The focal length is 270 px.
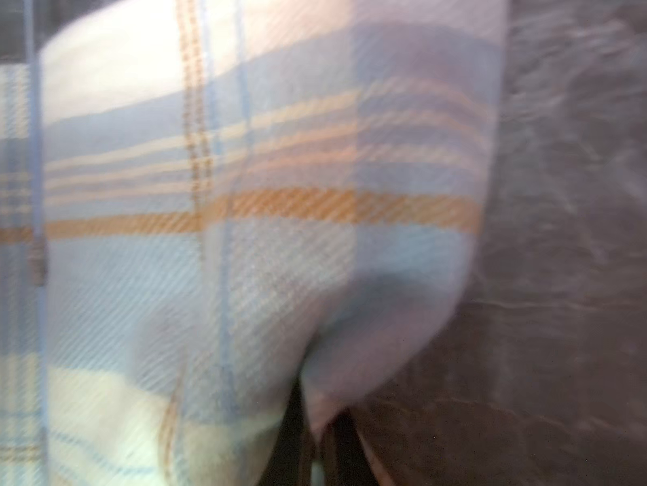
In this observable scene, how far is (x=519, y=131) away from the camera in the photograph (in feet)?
0.28

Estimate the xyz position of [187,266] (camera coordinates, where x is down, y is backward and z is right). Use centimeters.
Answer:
(0.7, -8.6, -4.4)

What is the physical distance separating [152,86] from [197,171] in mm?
33

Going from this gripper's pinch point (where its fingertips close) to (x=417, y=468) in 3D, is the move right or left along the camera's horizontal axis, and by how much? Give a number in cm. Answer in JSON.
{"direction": "right", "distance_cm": 3.4}

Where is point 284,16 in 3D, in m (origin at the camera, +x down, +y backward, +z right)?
(-0.058, -0.073, -0.011)

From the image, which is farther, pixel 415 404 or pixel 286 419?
pixel 415 404

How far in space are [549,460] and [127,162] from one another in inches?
6.28

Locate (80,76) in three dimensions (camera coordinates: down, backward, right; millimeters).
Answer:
(-58, -98, -91)

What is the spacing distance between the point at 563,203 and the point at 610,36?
0.05 metres

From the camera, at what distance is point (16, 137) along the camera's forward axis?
0.376 feet

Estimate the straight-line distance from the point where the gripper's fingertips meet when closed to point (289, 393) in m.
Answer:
0.02

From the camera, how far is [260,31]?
0.245 feet

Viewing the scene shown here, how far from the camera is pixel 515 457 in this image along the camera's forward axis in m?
0.09

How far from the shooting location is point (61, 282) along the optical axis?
10.3 centimetres

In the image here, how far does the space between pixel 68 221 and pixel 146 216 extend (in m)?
0.04

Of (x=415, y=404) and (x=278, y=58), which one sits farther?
(x=415, y=404)

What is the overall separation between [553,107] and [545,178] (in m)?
0.02

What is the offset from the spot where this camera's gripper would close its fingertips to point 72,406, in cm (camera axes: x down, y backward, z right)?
(0.9, -0.5, -9.3)

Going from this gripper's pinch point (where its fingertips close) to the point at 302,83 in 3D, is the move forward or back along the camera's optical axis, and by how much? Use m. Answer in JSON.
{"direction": "back", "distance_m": 0.023}

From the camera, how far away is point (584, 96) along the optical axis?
82 millimetres

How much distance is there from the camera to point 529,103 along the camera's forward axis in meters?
0.09

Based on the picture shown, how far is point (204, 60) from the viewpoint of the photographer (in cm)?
8.1

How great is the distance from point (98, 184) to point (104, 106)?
26 mm

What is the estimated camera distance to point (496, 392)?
88 millimetres
